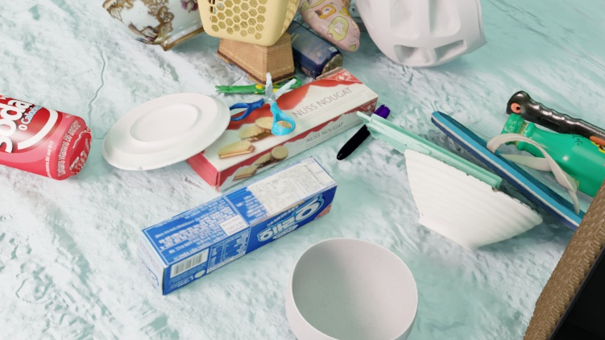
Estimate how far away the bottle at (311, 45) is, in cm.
108.1
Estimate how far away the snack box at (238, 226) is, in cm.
80.7
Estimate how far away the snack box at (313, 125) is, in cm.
95.3
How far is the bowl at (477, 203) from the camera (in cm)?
85.7
